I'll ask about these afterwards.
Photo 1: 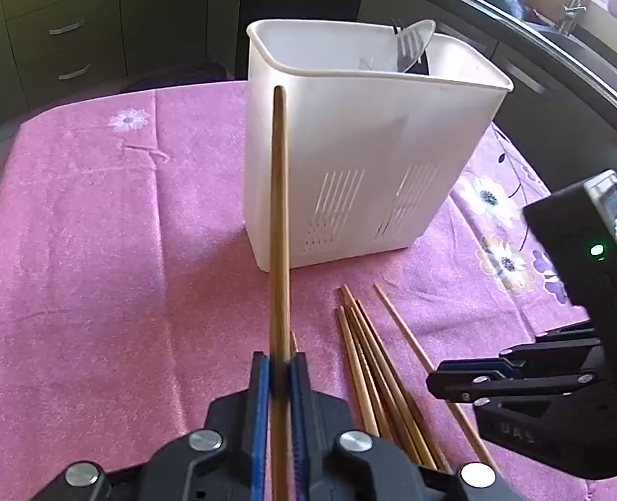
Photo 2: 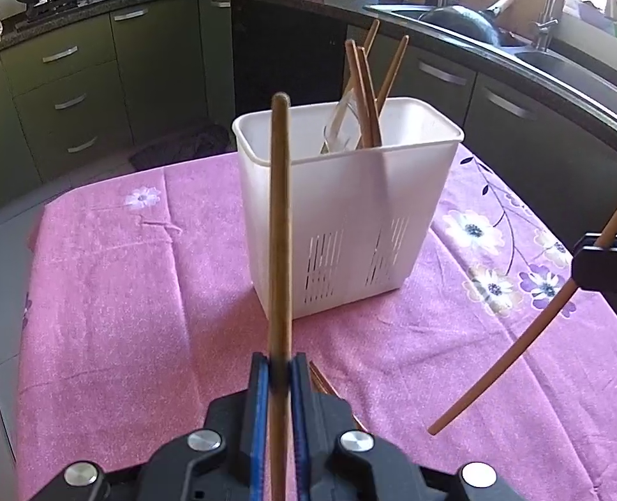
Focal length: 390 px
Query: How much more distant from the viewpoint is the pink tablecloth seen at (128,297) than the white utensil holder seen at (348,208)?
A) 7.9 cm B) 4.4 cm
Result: A)
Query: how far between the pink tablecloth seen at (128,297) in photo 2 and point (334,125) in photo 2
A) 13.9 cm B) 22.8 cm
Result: B)
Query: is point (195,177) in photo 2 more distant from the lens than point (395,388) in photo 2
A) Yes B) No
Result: A)
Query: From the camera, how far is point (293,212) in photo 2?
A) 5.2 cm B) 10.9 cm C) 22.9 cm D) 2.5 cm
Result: C)
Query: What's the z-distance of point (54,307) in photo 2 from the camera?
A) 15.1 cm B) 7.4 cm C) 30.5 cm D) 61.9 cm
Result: C)
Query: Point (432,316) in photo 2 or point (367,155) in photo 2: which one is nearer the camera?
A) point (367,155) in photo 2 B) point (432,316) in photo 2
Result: A)
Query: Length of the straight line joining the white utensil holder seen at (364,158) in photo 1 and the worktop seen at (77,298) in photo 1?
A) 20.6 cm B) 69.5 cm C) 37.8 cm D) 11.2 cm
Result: A)
